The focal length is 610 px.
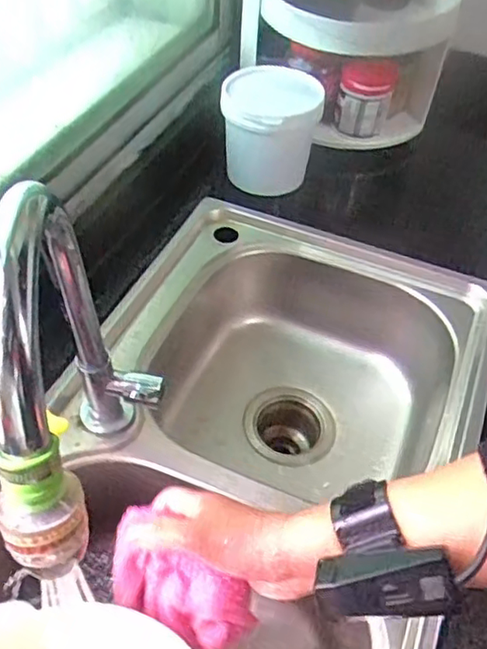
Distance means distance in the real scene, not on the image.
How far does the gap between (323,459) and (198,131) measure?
443 mm

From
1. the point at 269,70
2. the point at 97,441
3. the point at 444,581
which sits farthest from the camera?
the point at 269,70

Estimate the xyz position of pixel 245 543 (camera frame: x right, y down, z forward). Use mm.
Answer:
(1, 135, 371)

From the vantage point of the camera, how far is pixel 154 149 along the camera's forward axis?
75.1 centimetres

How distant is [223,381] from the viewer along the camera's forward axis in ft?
2.544

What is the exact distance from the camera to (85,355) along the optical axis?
1.581 ft

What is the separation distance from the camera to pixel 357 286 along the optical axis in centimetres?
81.9

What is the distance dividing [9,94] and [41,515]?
804mm

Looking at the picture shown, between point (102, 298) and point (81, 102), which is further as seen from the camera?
point (81, 102)

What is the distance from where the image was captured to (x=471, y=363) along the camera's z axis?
0.675m

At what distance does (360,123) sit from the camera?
841 mm

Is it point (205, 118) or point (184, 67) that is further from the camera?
point (184, 67)

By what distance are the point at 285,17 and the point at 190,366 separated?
47.1cm

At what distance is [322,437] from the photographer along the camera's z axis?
2.439ft

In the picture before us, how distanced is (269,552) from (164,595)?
112 mm

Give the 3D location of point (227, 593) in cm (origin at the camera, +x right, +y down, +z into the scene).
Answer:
(-1.1, 18.3, 40.6)

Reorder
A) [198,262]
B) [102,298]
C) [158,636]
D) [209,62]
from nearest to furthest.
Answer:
[158,636], [102,298], [198,262], [209,62]

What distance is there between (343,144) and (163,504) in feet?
1.979

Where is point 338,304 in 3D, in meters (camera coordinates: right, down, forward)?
(0.128, -0.026, 0.826)

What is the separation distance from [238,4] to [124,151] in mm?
321

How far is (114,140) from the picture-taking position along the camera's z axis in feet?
2.343

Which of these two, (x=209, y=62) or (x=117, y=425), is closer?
(x=117, y=425)

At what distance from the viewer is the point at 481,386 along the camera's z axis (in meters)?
0.663
